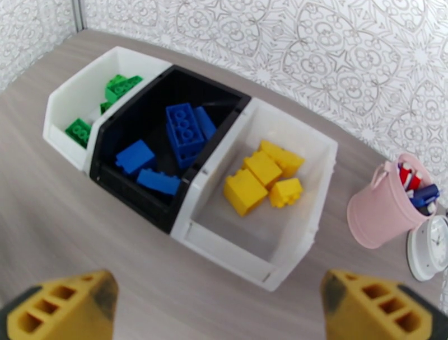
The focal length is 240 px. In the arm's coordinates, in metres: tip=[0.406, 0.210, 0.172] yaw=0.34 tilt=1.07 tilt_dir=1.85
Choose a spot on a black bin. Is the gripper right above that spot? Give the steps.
Black bin: pixel (140, 193)
Where the gripper would land: (206, 300)
Gap right in the image: about -0.074 m
Gap up in the image: about 0.100 m
Image right, in the arm's axes = (cos(yaw), sin(yaw)) = (cos(0.34), sin(0.34)) = (0.943, 0.333)
Image up, in the arm's axes = (-sin(yaw), cos(yaw)) = (-0.333, 0.943)
Move = gap right * image right + gap up * image up = -0.074 * (0.943, 0.333) + 0.100 * (-0.333, 0.943) = (-0.103, 0.070) m
Target = tip + move = (0.406, 0.210) + (-0.103, 0.070) = (0.303, 0.280) m
Length of the move = sqrt((-0.103)^2 + 0.070^2) = 0.125 m
Lined up (within 0.02 m)? 0.125 >= 0.02, so no
